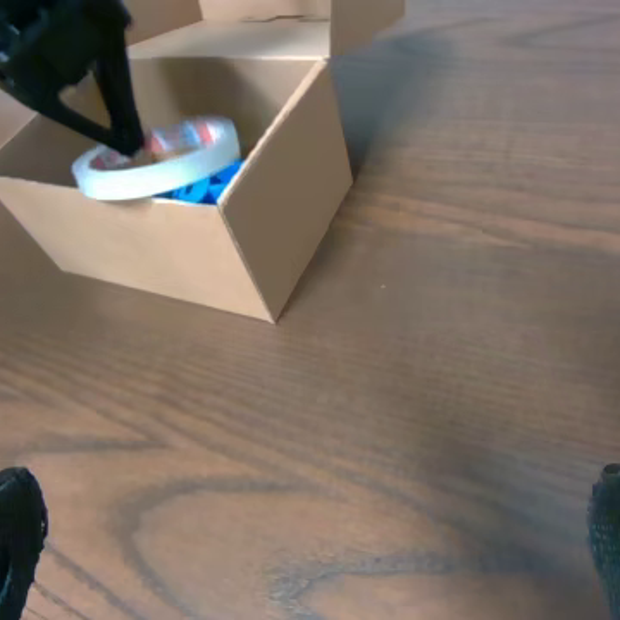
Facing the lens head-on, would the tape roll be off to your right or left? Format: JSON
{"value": "right"}
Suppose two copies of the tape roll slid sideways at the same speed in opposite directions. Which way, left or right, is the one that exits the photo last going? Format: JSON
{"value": "right"}
